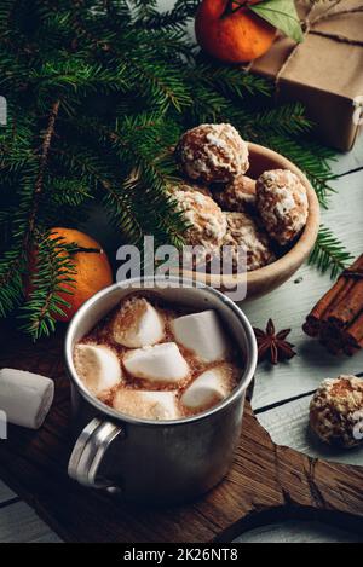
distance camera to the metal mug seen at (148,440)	0.59 m
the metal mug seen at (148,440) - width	0.08 m
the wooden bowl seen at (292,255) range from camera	0.70 m
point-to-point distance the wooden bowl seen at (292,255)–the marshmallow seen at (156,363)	0.11 m
